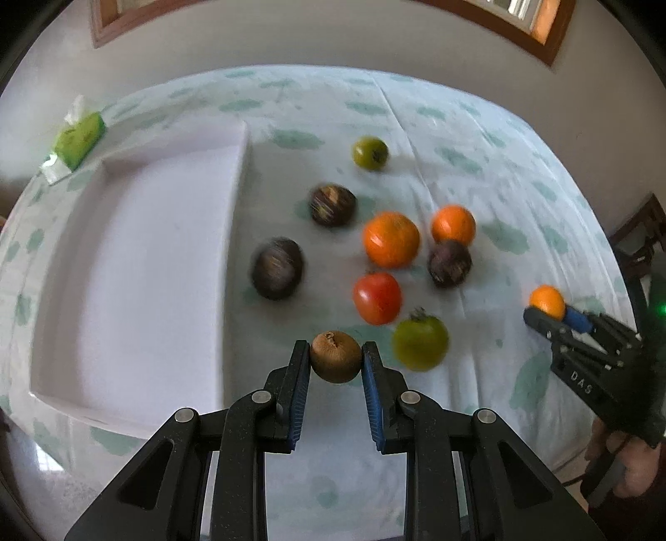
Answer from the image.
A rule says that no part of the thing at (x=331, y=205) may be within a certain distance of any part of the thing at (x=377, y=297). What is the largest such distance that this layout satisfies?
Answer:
5.6 cm
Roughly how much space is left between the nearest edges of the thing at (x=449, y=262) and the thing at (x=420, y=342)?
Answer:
4.0 cm
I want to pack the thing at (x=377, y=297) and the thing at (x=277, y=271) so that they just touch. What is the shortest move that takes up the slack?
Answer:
3.3 cm
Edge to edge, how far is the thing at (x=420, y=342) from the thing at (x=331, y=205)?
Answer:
8.9 cm
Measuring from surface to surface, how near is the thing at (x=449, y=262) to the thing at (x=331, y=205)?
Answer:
6.7 cm
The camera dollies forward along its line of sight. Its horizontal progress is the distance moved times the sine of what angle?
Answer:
29°
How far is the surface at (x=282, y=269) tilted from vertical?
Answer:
60°
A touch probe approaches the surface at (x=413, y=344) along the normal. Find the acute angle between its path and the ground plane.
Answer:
55°
